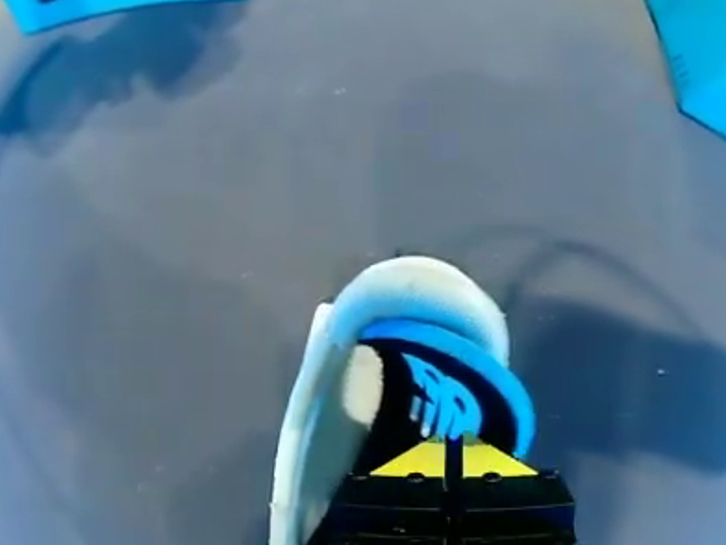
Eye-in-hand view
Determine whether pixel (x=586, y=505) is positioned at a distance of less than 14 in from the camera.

yes

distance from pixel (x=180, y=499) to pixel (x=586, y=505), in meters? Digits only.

0.244

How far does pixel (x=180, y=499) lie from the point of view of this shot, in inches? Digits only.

7.1

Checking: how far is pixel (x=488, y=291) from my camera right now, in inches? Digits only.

8.3

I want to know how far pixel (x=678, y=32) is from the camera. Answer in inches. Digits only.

9.7

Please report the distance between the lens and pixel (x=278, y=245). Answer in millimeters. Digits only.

216

